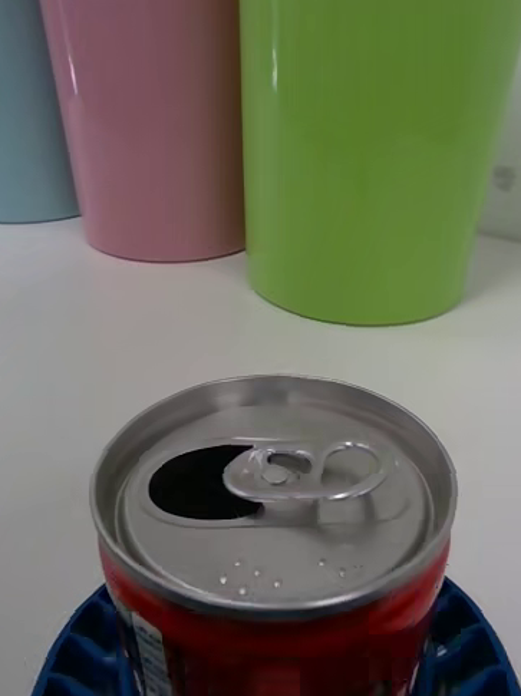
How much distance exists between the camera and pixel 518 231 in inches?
18.42

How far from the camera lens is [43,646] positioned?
0.163m

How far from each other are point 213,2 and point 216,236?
0.145 meters

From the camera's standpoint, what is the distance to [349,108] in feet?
0.933

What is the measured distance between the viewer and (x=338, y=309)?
33.7 cm

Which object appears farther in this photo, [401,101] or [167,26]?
[167,26]

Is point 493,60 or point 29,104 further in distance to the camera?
point 29,104

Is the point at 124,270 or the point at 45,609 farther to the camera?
the point at 124,270

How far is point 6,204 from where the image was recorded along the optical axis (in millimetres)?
481

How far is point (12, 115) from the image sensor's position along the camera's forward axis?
447 mm

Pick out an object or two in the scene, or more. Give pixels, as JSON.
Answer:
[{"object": "small red aluminium drink can", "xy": [273, 554]}]

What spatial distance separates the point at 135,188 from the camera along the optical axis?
39.6 centimetres

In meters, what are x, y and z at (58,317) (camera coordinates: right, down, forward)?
(-0.123, -0.018, 0.346)

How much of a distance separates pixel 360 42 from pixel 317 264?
11.3 centimetres

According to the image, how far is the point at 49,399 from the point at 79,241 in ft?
0.725

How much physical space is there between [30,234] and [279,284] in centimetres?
24.0

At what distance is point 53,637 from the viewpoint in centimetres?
16.5

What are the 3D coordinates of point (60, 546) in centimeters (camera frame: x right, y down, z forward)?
(-7.1, 7.0, 19.6)
